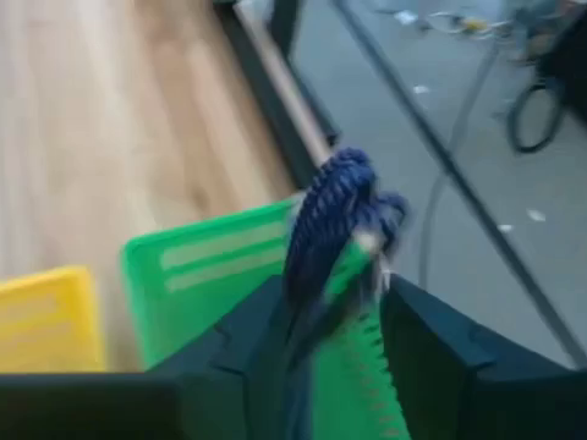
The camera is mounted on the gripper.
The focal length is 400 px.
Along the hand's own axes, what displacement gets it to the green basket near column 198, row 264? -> You'd move 6.4 centimetres to the left, 4.1 centimetres down and 9.7 centimetres forward.
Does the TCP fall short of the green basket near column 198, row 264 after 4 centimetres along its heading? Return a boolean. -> True
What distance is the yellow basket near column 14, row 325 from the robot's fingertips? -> 16.1 centimetres in a straight line.
